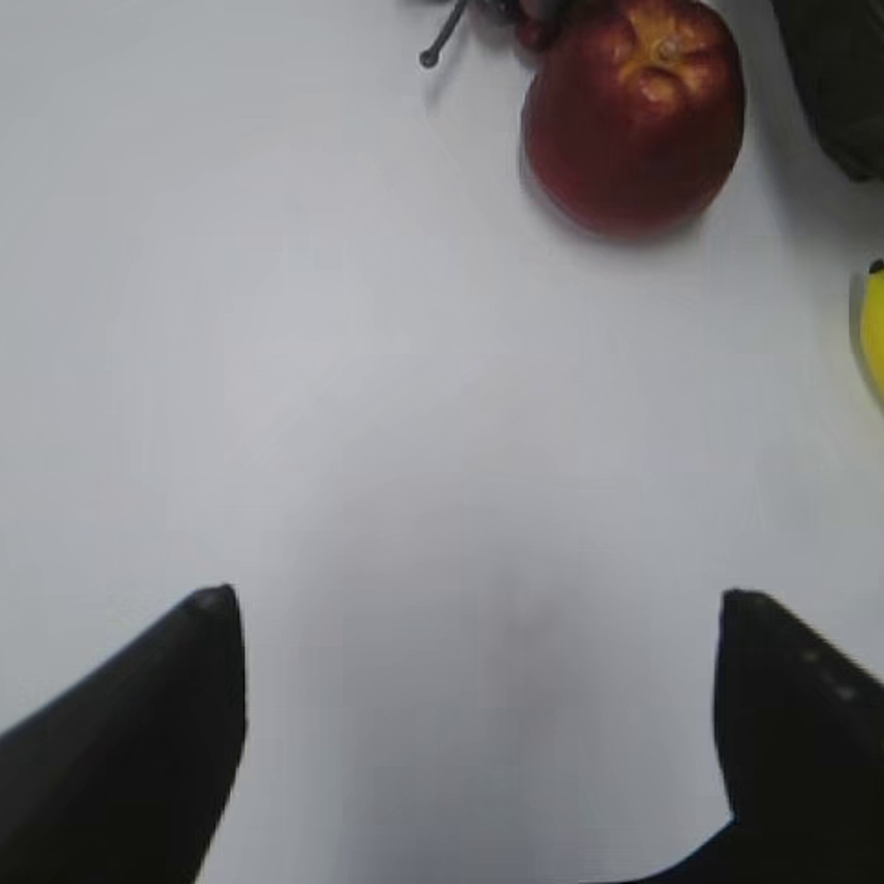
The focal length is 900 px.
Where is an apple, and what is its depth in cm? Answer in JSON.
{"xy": [638, 96], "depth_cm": 26.8}
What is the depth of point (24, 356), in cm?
31.2
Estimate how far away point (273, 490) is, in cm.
31.6
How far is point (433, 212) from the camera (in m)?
0.331
